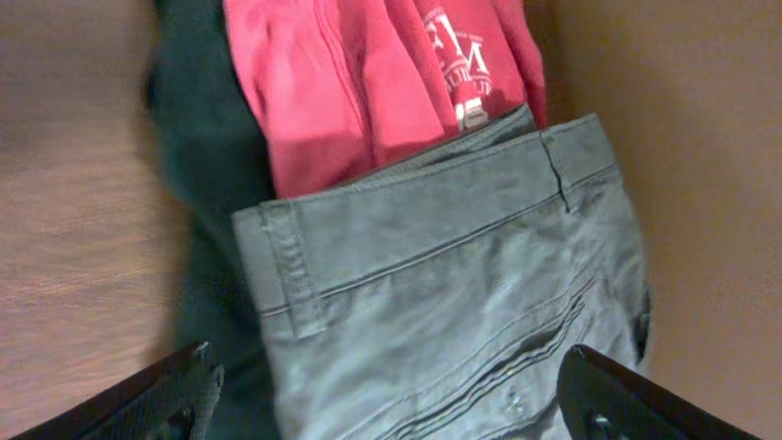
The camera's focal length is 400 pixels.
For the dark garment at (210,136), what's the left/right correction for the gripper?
78 millimetres to the left
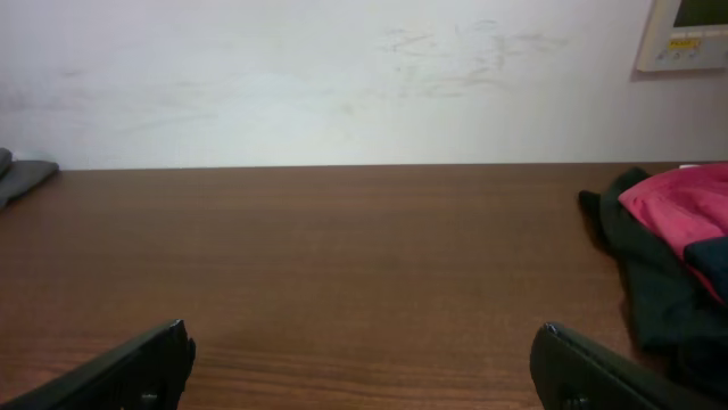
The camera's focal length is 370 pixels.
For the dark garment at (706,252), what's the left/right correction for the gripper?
300 millimetres to the right
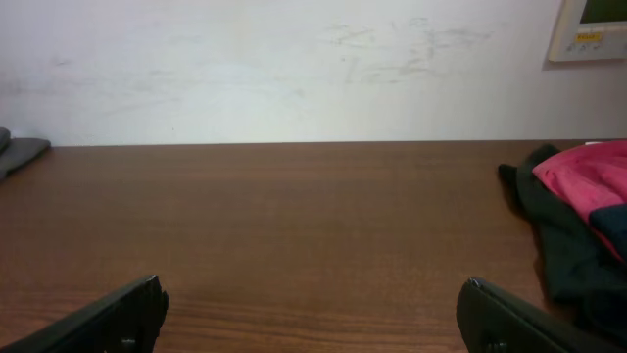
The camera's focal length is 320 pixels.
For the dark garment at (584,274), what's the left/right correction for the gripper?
254 millimetres to the right
